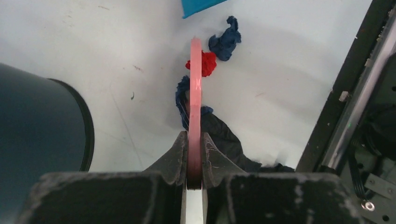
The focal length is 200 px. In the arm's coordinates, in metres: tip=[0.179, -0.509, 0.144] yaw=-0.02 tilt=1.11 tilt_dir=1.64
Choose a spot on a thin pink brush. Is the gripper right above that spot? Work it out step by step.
Thin pink brush: pixel (196, 89)
Going straight down, the gripper lands at: (215, 146)
Error right in the picture ≈ 0.005 m, after correcting for the viewing angle (in raw pixels, the point is left of the landing spot)
Error up in the picture ≈ 0.027 m
Picture right, in the arm's axes = (cos(yaw), sin(yaw)) = (cos(-0.02), sin(-0.02)) = (1.000, -0.020)
Picture up, in the arm's axes = (-sin(yaw), cos(yaw)) = (0.020, 1.000)
Move = error right * picture right + error up * picture up = 0.005 * (1.000, -0.020) + 0.027 * (0.020, 1.000) = (0.006, 0.027) m
Goal = tip + move = (0.179, -0.509) + (0.006, 0.027) = (0.185, -0.482) m
Length of the move = sqrt(0.006^2 + 0.027^2) = 0.028 m
Lined up (within 0.02 m)? 0.028 >= 0.02, so no
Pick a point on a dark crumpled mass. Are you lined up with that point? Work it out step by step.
Dark crumpled mass: pixel (226, 140)
Going straight down, the gripper lands at: (215, 146)
Error right in the picture ≈ 0.017 m
Error up in the picture ≈ 0.007 m
Picture right, in the arm's axes = (cos(yaw), sin(yaw)) = (cos(-0.02), sin(-0.02)) = (1.000, -0.020)
Picture up, in the arm's axes = (-sin(yaw), cos(yaw)) = (0.020, 1.000)
Move = error right * picture right + error up * picture up = 0.017 * (1.000, -0.020) + 0.007 * (0.020, 1.000) = (0.017, 0.007) m
Goal = tip + move = (0.179, -0.509) + (0.017, 0.007) = (0.196, -0.502) m
Length of the move = sqrt(0.017^2 + 0.007^2) = 0.018 m
Lined up (within 0.02 m)? 0.018 < 0.02, so yes
